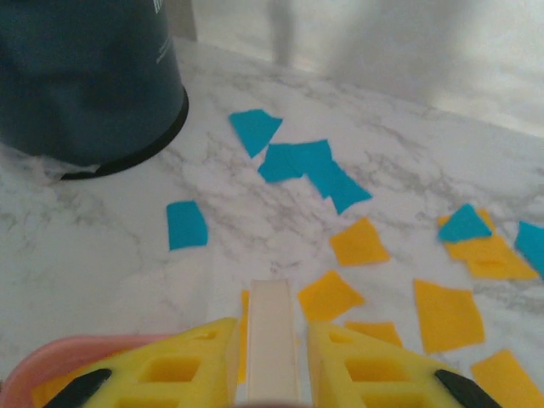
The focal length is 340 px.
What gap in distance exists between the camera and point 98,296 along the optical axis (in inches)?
11.62

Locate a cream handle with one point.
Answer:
(272, 319)

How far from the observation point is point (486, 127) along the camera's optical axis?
0.451 meters

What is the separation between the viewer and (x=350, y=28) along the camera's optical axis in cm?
43.2

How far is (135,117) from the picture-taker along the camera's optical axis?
13.85 inches

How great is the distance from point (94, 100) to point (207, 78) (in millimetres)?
214

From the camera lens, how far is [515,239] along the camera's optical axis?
0.346 m

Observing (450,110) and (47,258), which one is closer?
(47,258)

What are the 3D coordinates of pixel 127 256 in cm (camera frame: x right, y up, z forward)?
(-13.8, -4.7, 31.9)

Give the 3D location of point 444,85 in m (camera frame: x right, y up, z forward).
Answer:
(0.230, 0.161, 0.441)

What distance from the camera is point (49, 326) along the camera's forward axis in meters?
0.278

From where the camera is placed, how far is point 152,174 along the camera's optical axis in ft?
1.242

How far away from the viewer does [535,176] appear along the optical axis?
40.0cm

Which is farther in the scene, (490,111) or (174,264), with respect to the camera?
(490,111)

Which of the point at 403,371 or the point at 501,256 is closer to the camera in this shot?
the point at 403,371

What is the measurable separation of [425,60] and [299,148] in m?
0.200

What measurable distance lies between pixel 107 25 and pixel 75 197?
0.179 metres

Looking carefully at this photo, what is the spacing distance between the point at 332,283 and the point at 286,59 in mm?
357
